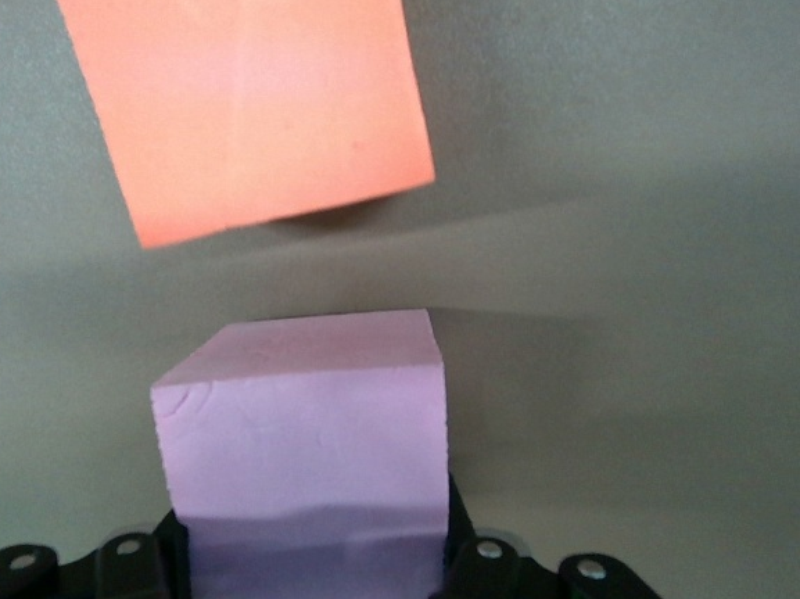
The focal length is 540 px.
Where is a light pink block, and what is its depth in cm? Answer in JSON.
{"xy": [302, 426], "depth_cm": 11.4}
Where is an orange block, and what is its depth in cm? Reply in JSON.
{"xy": [255, 97], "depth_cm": 9.6}
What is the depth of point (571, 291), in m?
0.158
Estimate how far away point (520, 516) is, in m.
0.181
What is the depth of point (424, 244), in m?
0.157
